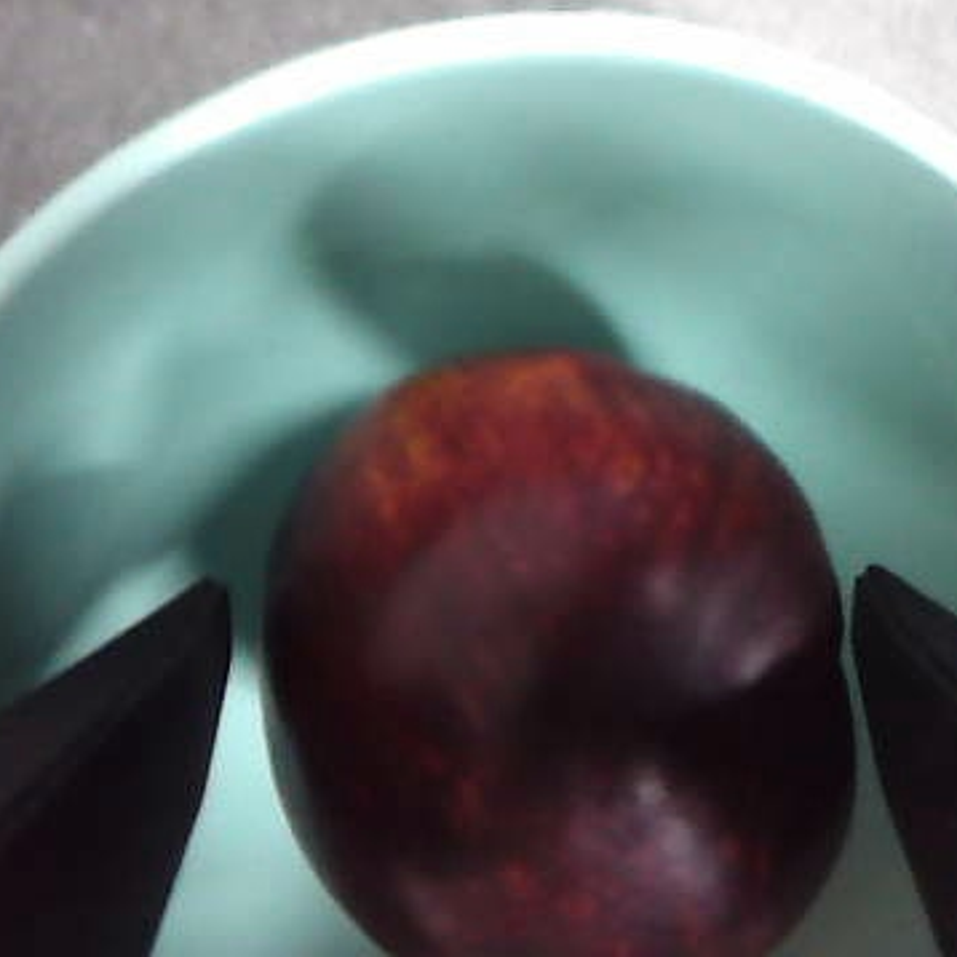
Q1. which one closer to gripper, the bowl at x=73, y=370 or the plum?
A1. plum

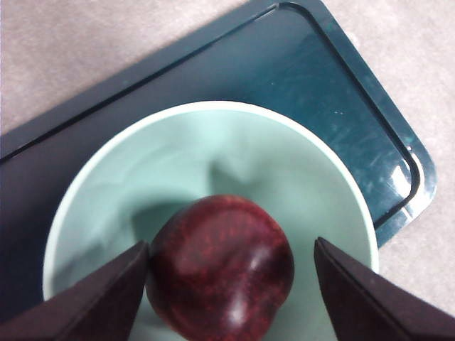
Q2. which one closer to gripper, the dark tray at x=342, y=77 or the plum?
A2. plum

